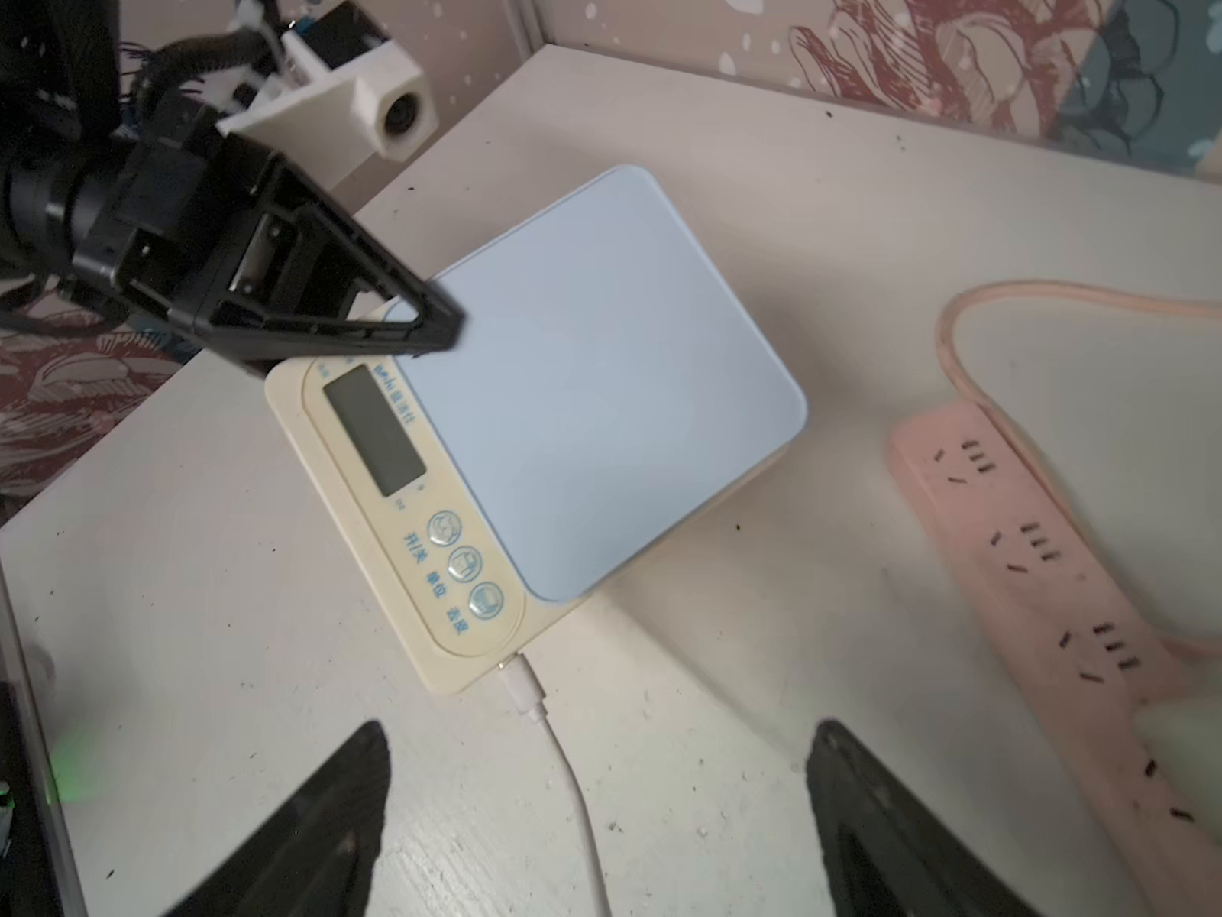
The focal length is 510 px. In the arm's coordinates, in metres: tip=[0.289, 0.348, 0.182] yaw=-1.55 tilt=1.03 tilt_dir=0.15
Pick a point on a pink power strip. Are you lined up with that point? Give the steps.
Pink power strip: at (1091, 663)
Going straight down, the gripper lands at: (677, 775)
Offset right in the image ≈ 0.164 m
Offset up in the image ≈ 0.034 m
Image right, in the arm's axes = (cos(yaw), sin(yaw)) = (cos(-1.55), sin(-1.55)) = (0.021, -1.000)
Image up, in the arm's axes = (-sin(yaw), cos(yaw)) = (1.000, 0.021)
Move = offset right × image right + offset up × image up = 0.164 × (0.021, -1.000) + 0.034 × (1.000, 0.021) = (0.037, -0.163) m
New position = tip + move = (0.289, 0.348) + (0.037, -0.163) = (0.326, 0.185) m
Length of the move = √(0.037² + (-0.163)²) = 0.167 m
Lined up (within 0.02 m)? 0.167 ≥ 0.02, so no
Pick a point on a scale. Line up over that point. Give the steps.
Scale: at (510, 460)
Going straight down, the gripper lands at: (677, 775)
Offset right in the image ≈ -0.044 m
Offset up in the image ≈ 0.090 m
Image right, in the arm's axes = (cos(yaw), sin(yaw)) = (cos(-1.55), sin(-1.55)) = (0.021, -1.000)
Image up, in the arm's axes = (-sin(yaw), cos(yaw)) = (1.000, 0.021)
Move = offset right × image right + offset up × image up = -0.044 × (0.021, -1.000) + 0.090 × (1.000, 0.021) = (0.089, 0.046) m
New position = tip + move = (0.289, 0.348) + (0.089, 0.046) = (0.378, 0.394) m
Length of the move = √(0.089² + 0.046²) = 0.100 m
Lined up to begin with (within 0.02 m)? 0.100 ≥ 0.02, so no
